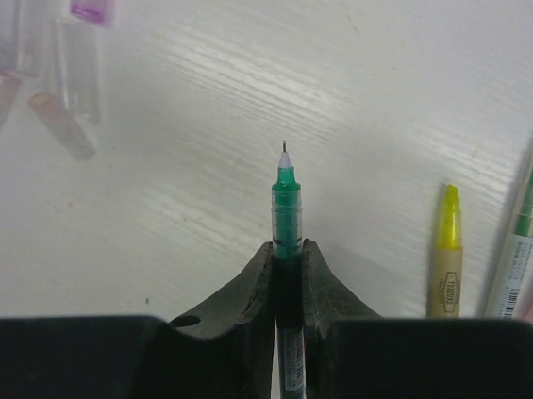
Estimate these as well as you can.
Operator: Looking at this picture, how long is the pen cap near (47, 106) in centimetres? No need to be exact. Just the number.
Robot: 4
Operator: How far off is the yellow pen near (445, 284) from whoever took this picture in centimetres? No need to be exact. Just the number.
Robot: 15
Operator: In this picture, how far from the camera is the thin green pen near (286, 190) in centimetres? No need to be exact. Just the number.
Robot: 12
